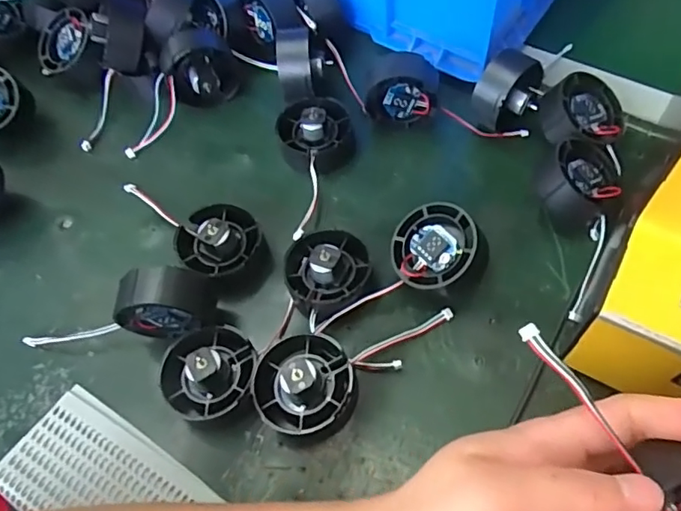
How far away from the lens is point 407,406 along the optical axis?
30.7 cm

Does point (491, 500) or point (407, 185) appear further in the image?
point (407, 185)

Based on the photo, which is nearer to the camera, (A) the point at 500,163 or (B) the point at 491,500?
(B) the point at 491,500

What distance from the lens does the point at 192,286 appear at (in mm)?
321

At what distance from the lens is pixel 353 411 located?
30.7 centimetres

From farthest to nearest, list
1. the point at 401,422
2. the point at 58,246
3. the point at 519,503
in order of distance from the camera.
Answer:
1. the point at 58,246
2. the point at 401,422
3. the point at 519,503

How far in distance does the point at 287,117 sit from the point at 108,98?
147 millimetres

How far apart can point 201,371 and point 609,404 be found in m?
0.201

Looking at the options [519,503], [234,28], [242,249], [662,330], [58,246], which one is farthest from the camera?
[234,28]

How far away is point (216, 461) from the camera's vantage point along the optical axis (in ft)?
0.997

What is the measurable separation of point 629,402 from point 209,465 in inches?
8.46

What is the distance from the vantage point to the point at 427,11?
15.87 inches

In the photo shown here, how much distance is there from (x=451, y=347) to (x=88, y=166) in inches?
11.29

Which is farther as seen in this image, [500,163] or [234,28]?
[234,28]

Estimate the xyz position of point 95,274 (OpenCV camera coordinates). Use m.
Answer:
(-0.162, 0.013, 0.381)

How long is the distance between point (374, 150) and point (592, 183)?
0.504ft

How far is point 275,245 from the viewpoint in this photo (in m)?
0.357

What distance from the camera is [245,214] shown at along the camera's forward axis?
14.31 inches

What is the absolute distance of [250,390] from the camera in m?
0.297

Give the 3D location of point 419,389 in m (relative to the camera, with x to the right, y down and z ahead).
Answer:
(0.045, 0.076, 0.309)

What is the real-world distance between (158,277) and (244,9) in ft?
0.800

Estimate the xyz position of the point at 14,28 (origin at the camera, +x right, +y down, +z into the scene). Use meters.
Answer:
(-0.273, -0.191, 0.487)

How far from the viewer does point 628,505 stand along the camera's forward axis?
174 millimetres
